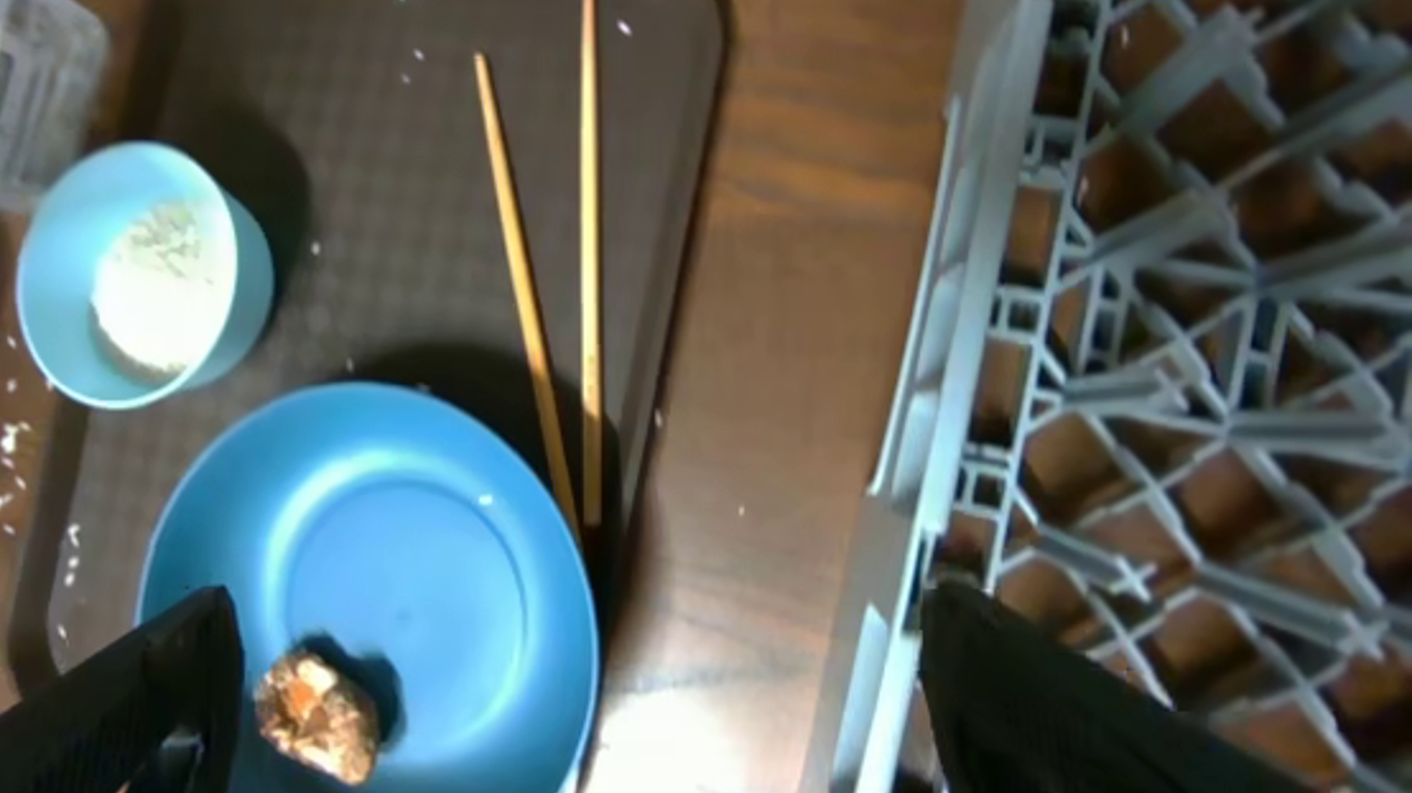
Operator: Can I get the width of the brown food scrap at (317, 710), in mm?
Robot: Probably around 39 mm.
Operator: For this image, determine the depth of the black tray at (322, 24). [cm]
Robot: Maybe 40.8 cm.
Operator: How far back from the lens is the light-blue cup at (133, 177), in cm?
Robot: Approximately 39.3 cm.
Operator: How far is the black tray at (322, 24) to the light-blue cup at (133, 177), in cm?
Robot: Best guess: 11.7 cm.
